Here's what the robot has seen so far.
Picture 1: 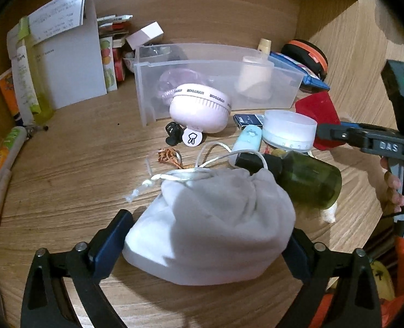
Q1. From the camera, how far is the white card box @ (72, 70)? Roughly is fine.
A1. 0.20 m

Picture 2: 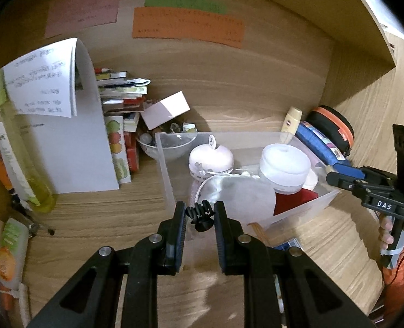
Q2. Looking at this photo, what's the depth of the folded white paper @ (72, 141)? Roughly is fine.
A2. 0.17 m

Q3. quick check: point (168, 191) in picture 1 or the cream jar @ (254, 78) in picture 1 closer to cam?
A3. point (168, 191) in picture 1

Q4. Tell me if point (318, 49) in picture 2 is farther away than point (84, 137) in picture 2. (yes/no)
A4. yes

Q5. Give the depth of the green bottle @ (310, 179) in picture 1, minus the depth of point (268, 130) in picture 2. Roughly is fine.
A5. -0.32 m

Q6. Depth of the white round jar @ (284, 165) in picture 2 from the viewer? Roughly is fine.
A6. 0.17 m

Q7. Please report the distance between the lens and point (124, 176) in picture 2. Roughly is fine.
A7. 0.24 m

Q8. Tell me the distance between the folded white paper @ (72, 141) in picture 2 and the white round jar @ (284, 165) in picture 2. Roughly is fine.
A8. 0.26 m

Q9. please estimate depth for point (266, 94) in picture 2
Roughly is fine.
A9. 0.35 m

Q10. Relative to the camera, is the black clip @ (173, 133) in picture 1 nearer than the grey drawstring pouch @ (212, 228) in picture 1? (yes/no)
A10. no

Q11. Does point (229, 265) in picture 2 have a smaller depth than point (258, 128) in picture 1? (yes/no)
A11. yes

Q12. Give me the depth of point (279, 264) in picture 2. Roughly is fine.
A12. 0.06 m

